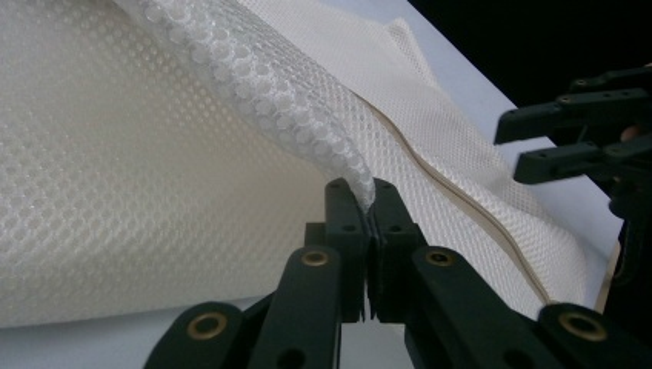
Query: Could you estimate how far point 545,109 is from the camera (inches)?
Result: 8.6
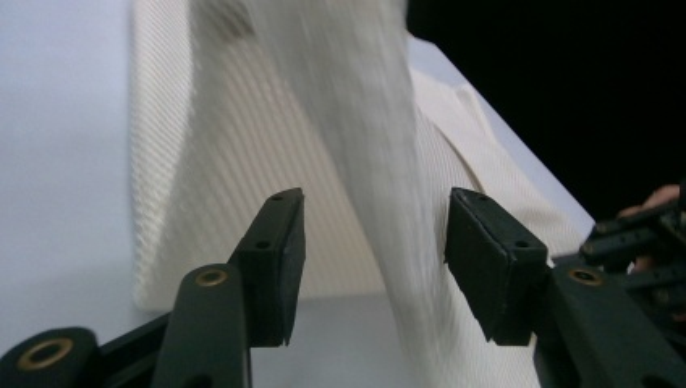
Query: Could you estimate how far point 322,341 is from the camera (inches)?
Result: 6.8
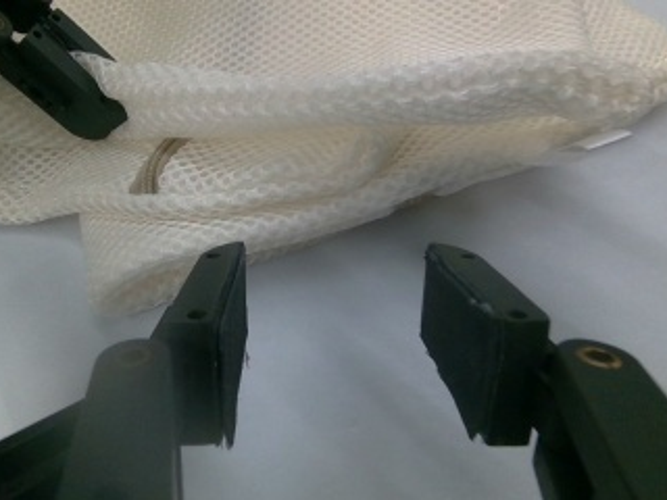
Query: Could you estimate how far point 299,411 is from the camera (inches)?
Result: 5.6
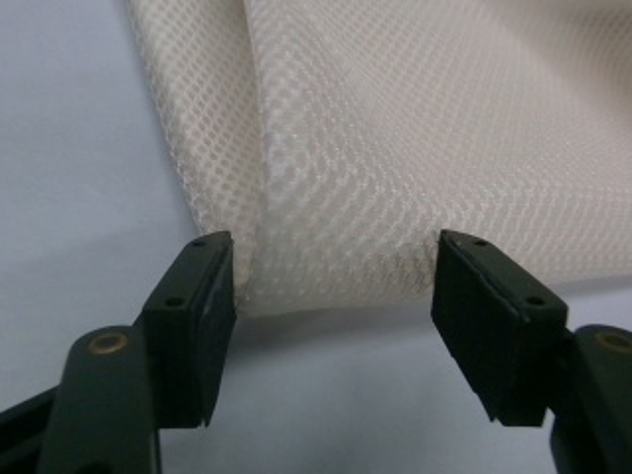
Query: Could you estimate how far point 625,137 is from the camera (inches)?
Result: 8.2
